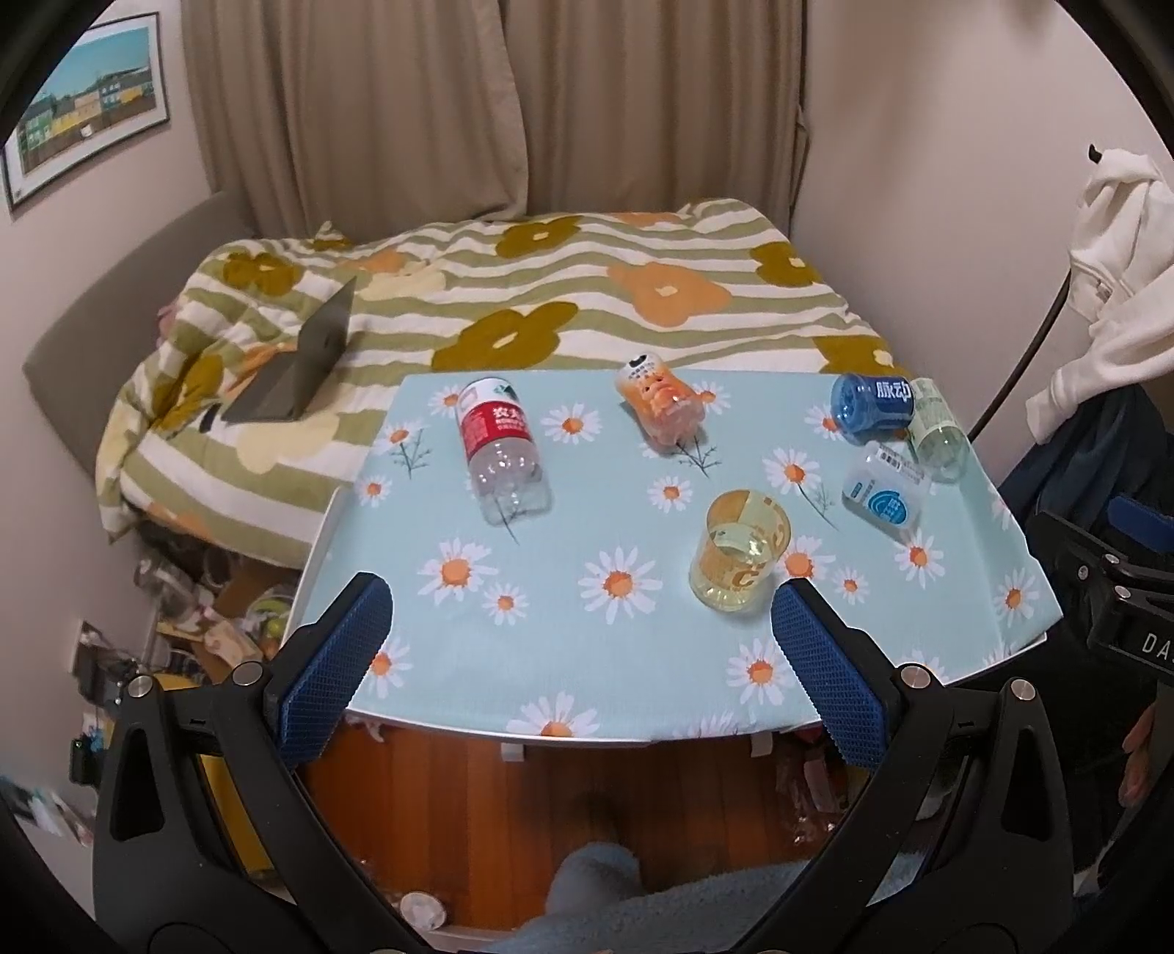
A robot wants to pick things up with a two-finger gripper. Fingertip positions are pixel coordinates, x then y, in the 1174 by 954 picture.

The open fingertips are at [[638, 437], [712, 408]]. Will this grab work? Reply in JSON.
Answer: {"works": true}

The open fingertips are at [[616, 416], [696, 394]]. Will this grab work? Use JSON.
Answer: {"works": true}

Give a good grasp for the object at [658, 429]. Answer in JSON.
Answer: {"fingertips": [[626, 418], [712, 416]]}

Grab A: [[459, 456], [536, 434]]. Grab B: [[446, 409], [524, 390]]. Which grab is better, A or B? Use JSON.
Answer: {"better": "A", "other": "off_balance"}

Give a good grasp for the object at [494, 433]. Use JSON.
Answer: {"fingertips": [[454, 454], [540, 432]]}

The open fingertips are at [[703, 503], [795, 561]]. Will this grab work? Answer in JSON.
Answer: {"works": true}

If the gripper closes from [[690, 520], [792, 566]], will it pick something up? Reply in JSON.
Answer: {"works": true}

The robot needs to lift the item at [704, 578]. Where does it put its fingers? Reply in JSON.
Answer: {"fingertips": [[689, 522], [791, 570]]}

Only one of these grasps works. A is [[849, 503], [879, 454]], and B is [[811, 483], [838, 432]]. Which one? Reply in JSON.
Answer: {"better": "A", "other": "misses"}

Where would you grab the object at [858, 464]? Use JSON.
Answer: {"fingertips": [[855, 455], [920, 513]]}

